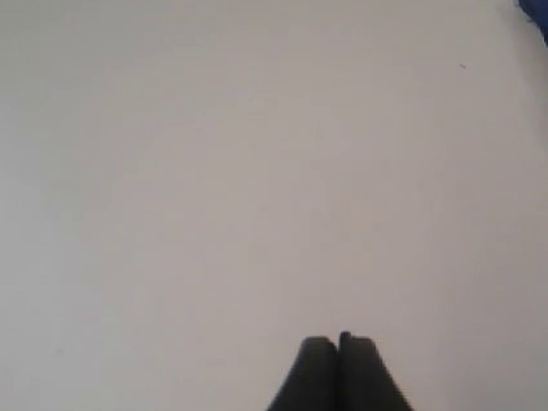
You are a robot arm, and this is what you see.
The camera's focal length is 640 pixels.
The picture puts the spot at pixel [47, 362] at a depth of 28.2 cm.
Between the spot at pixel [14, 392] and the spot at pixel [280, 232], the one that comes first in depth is the spot at pixel [14, 392].
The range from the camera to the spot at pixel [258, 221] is 32.4 cm.
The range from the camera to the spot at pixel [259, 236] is 31.6 cm.
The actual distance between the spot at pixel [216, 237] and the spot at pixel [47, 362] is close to 9.3 cm.
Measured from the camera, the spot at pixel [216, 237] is 32.0 cm away.
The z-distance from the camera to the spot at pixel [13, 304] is 31.0 cm.
